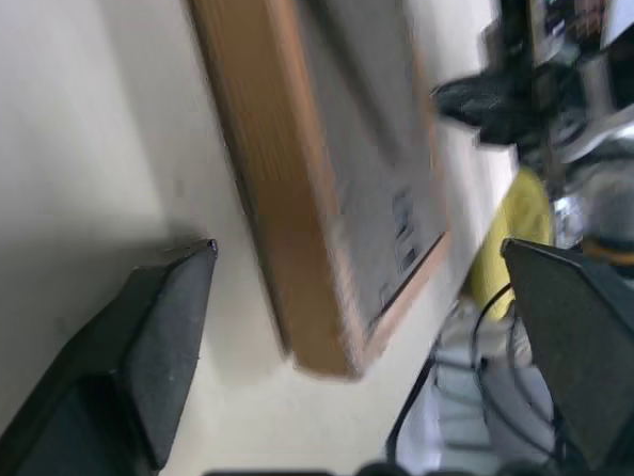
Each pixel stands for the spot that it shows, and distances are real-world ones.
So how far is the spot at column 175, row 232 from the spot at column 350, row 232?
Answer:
47 mm
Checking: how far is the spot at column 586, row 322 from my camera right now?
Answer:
72 mm
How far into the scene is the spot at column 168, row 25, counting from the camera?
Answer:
96 mm
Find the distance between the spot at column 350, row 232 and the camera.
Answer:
119 mm
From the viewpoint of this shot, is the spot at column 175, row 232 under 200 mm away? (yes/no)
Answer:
yes
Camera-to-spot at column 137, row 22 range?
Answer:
91 mm
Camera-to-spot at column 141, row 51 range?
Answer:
91 mm
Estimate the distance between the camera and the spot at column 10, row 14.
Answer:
72 mm
